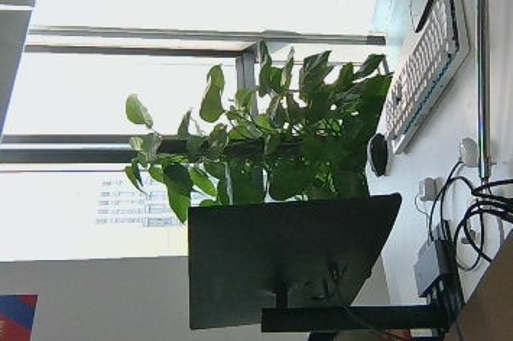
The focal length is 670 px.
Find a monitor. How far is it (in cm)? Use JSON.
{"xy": [291, 260], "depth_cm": 109.5}
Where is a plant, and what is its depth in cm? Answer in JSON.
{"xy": [269, 139], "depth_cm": 303.9}
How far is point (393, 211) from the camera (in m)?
1.019
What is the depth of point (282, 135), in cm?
305.6
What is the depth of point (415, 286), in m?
1.363
